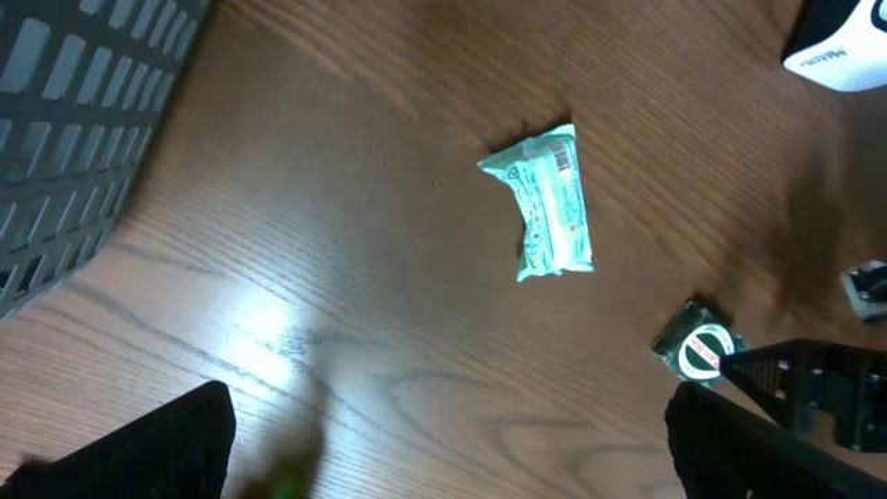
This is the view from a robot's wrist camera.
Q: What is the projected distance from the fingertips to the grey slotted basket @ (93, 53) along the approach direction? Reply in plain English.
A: Along the tool axis, the grey slotted basket sits beyond the tool tip by 13.7 cm.
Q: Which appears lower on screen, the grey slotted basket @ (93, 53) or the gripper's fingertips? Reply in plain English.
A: The gripper's fingertips are lower in the shot.
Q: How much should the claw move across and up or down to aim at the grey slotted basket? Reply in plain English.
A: The sideways and vertical offset from the gripper's axis to the grey slotted basket is 15.1 cm left and 6.4 cm up.
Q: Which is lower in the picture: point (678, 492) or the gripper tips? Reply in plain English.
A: Point (678, 492) is lower in the picture.
